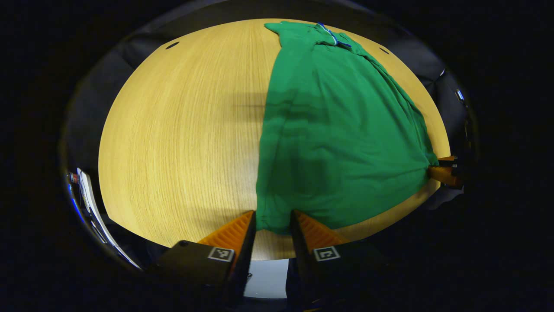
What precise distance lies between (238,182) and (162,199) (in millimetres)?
134

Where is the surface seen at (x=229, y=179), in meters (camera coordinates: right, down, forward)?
(-0.057, 0.029, 0.160)

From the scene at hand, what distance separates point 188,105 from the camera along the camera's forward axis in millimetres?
175

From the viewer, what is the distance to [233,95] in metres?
0.180

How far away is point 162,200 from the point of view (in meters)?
0.149

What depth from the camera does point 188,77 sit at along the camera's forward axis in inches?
7.39

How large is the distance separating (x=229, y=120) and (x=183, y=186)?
0.122 metres

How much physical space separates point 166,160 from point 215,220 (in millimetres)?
124

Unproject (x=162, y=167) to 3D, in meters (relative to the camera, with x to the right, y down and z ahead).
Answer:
(-0.173, 0.017, 0.157)

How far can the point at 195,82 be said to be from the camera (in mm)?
184

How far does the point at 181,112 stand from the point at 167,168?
103 mm

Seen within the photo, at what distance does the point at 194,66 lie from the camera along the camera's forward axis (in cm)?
19.9

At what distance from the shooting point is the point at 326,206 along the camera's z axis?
6.25 inches

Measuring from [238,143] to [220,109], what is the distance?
6.5cm

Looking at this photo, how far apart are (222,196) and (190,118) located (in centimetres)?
13.7

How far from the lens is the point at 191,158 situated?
162 mm

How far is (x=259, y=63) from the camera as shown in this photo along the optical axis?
7.70 inches

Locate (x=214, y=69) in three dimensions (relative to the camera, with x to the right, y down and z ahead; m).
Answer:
(-0.120, -0.194, 0.194)
